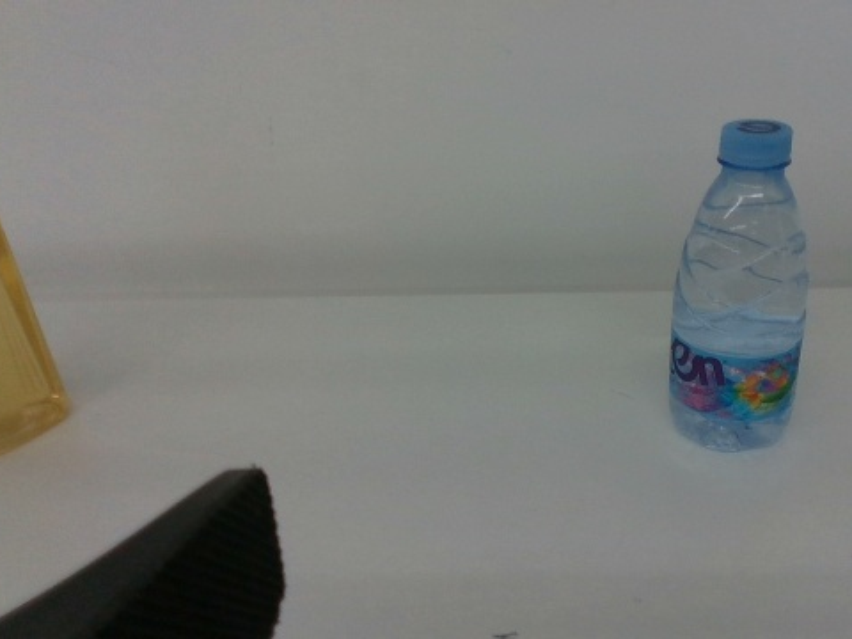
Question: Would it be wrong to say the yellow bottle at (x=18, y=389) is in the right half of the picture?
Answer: Yes.

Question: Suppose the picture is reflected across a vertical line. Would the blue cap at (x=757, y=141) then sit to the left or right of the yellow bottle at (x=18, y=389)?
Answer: Left.

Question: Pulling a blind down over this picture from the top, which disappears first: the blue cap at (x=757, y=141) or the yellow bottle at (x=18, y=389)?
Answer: The blue cap.

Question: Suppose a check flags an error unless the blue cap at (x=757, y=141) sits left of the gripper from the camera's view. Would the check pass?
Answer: No.

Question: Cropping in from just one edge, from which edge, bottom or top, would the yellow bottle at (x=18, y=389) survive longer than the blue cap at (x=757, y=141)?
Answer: Top.

